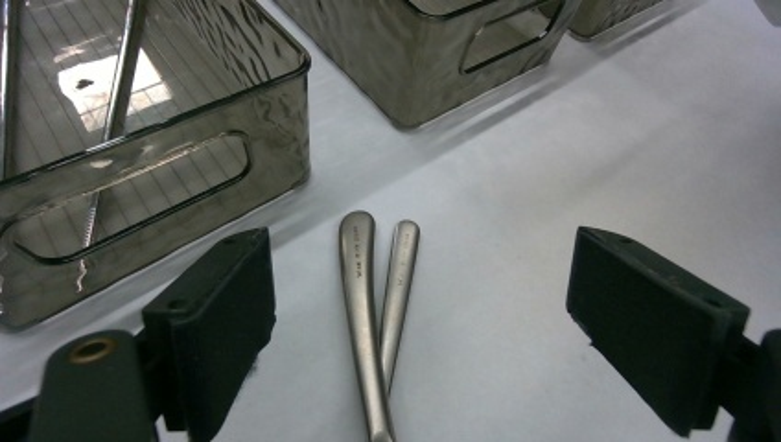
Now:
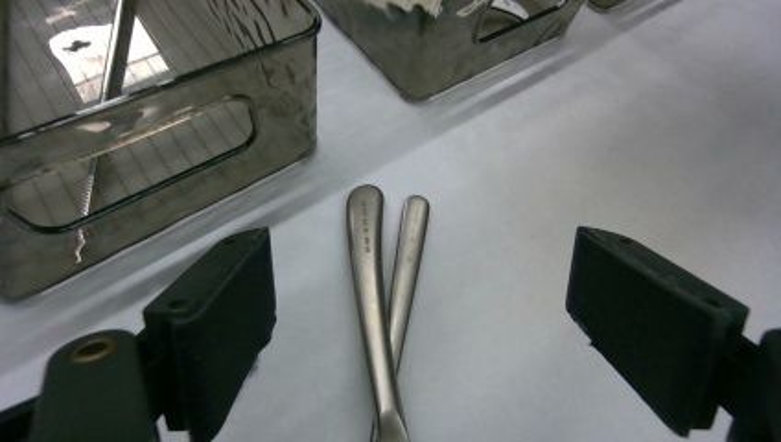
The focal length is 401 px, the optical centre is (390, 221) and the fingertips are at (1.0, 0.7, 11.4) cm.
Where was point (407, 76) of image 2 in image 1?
[398, 105]
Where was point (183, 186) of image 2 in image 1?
[181, 216]
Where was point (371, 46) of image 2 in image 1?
[362, 78]
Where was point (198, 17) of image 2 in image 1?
[197, 54]
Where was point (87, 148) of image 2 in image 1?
[90, 183]
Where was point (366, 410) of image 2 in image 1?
[359, 431]
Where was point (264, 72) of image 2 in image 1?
[259, 108]
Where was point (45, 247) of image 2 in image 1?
[48, 277]
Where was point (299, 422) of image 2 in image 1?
out of view
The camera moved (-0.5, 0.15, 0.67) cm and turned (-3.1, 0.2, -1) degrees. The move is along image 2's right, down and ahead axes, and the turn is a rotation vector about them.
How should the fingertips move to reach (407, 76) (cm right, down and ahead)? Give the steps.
Same point in image 1: (398, 105)
Lens distortion: small
Without the rotation = (398, 105) rotated by (3.1, -0.2, 1) degrees = (399, 81)
Disparity in x = 399 - 407 = -8 px, too small to triangulate
Depth by eye ≈ 22.4 cm
Right of the camera = (x - centre x) * depth / focal length = (407 - 390) * 22.4 / 401 = 0.9 cm
Down from the camera = (y - centre y) * depth / focal length = (76 - 221) * 22.4 / 401 = -8.1 cm
Offset = (right, down, depth) - fingertips = (0.9, -8.1, 22.4) - (1.0, 0.7, 11.4) = (-0.1, -8.8, 11.0) cm
Between the fingers? no
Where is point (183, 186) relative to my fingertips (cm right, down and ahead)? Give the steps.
Same point in image 1: (181, 216)
Lens distortion: small
Without the rotation = (181, 216) rotated by (3.1, -0.2, 1) degrees = (179, 191)
Disparity in y = 191 - 186 = 5 px, too small to triangulate
Depth by eye ≈ 16.4 cm
Right of the camera = (x - centre x) * depth / focal length = (183 - 390) * 16.4 / 401 = -8.5 cm
Down from the camera = (y - centre y) * depth / focal length = (186 - 221) * 16.4 / 401 = -1.4 cm
Offset = (right, down, depth) - fingertips = (-8.5, -1.4, 16.4) - (1.0, 0.7, 11.4) = (-9.5, -2.1, 5.0) cm
Between the fingers? no
